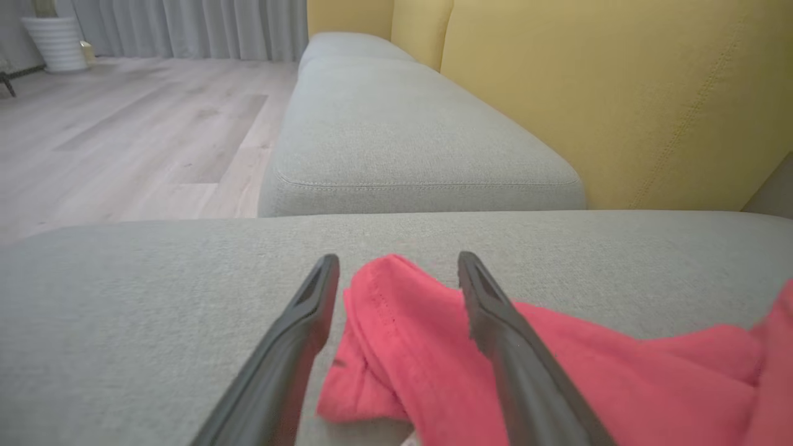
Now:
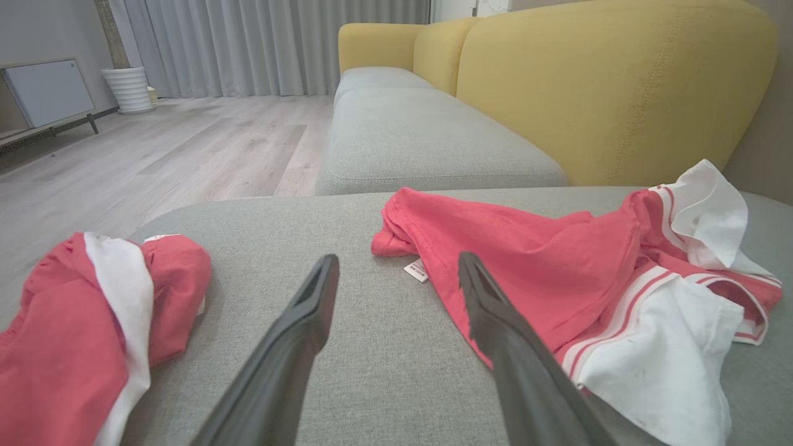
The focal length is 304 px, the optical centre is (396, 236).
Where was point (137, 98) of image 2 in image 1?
[67, 55]
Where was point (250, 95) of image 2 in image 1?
[205, 57]
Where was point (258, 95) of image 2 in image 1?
[214, 58]
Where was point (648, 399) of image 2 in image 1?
out of view
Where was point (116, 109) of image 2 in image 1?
[42, 67]
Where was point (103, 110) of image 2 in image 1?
[24, 68]
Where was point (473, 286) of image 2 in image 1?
on the gripper
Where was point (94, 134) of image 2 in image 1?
[10, 97]
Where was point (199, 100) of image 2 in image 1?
[144, 60]
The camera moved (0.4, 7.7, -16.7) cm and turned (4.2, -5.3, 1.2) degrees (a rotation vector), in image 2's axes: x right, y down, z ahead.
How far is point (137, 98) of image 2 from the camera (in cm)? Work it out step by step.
Same point in image 1: (67, 55)
Lens distortion: too large to triangulate
Estimated depth ≈ 260.7 cm
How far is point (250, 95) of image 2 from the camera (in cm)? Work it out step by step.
Same point in image 1: (205, 57)
Lens distortion: small
Corrected for the turn = (205, 57) rotated by (-4.2, 5.3, -1.2) degrees = (245, 97)
Shift in x = 245 - 250 = -5 px, too small to triangulate
Estimated depth ≈ 341.2 cm
